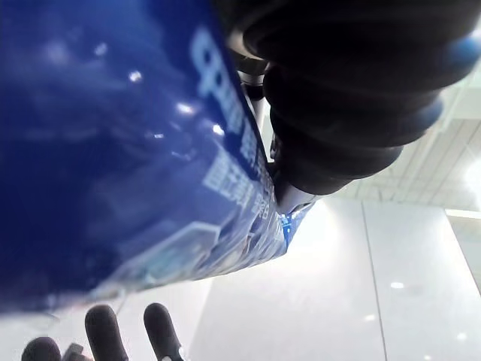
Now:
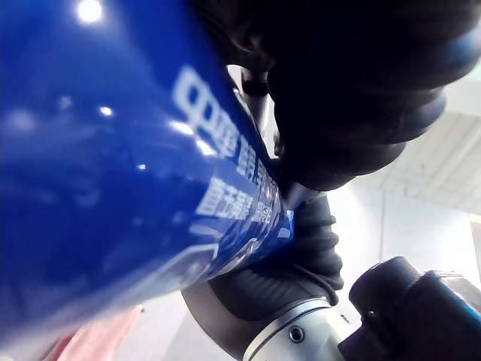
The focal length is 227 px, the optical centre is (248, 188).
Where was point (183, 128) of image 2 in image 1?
moved
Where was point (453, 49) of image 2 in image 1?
on the gripper
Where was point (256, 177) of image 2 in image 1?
moved
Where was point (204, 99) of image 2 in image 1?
moved
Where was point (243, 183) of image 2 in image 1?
moved
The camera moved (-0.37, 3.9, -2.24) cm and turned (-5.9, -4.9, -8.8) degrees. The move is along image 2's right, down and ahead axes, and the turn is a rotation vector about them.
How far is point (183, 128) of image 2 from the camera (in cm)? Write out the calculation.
In image 1: it moved, so can't triangulate
Depth ≈ 5.5 cm
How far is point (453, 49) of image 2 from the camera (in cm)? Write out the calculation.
In image 1: it moves with the camera, so can't triangulate
Depth ≈ 5.4 cm
